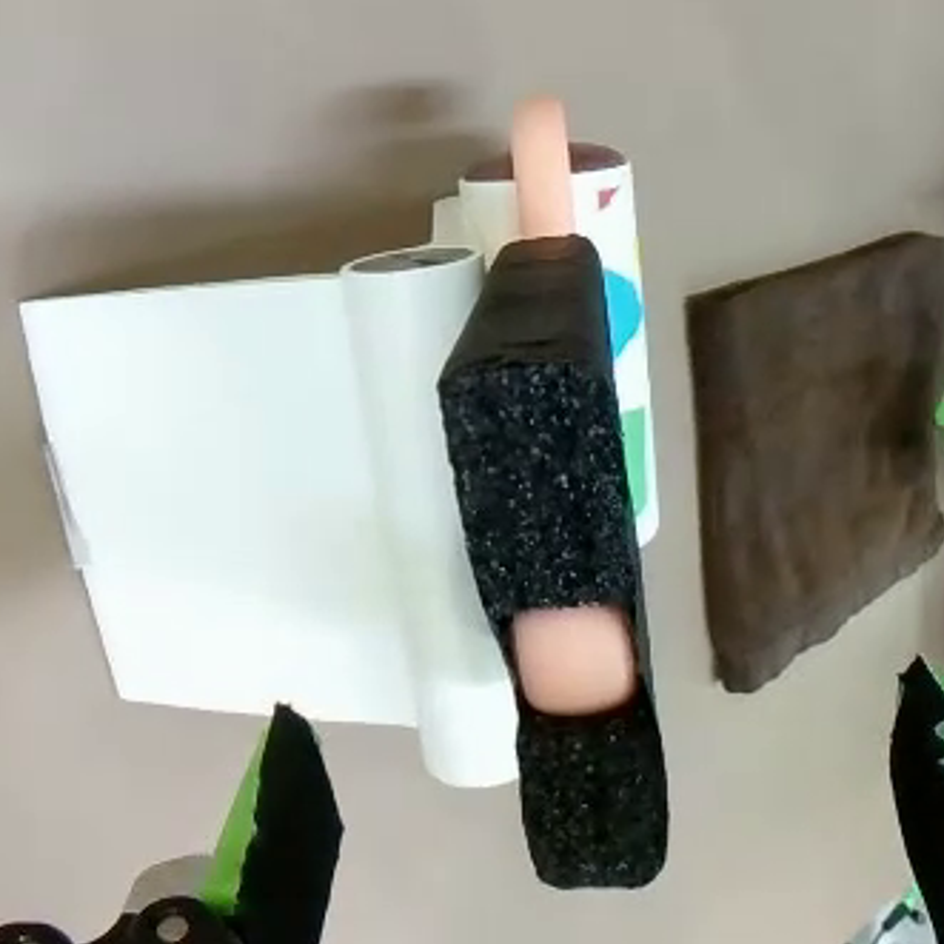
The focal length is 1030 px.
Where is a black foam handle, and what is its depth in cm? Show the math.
Location: (551, 491)
Opposite edges: (474, 578), (638, 556)
Size in pixels = √((638 - 474)² + (578 - 556)²) = 165 px
Physical size ≈ 2.0 cm
Distance = focal length × physical size / size in pixels = 1030 × 2.0 / 165 = 12.5 cm
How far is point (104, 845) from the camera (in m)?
0.247
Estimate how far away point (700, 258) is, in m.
0.346
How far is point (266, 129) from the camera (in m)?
0.237
